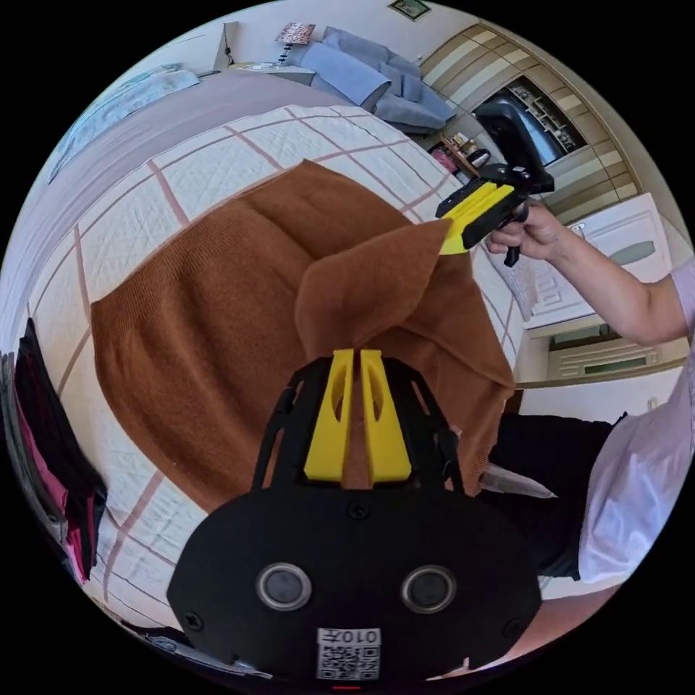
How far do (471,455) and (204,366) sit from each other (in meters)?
0.471

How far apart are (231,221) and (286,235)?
80 millimetres

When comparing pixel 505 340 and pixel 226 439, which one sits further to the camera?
pixel 505 340

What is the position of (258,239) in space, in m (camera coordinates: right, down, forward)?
(-0.113, -0.144, 0.214)

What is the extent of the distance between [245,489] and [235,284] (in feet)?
0.764

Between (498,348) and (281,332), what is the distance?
42.4 centimetres

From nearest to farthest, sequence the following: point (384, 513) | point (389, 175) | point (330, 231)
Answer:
point (384, 513) → point (330, 231) → point (389, 175)

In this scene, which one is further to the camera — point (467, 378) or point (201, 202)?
point (467, 378)

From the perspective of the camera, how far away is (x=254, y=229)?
0.693 ft

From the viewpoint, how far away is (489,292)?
1.452 feet

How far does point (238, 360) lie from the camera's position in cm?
20.0

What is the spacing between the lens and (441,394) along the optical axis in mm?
305

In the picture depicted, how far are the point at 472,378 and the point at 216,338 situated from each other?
0.408m

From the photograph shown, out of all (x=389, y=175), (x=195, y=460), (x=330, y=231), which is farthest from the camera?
(x=389, y=175)

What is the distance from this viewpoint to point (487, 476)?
0.368 meters

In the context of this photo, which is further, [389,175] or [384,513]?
[389,175]

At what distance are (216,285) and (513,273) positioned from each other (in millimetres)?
717

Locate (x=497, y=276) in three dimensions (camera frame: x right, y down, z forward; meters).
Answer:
(0.443, -0.233, 0.485)

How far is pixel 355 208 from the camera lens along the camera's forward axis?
0.975ft

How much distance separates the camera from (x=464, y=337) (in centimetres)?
32.8

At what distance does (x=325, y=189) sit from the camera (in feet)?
0.914

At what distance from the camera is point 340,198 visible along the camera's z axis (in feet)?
0.946

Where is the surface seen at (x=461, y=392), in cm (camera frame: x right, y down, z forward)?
(20.0, 6.5, 32.6)
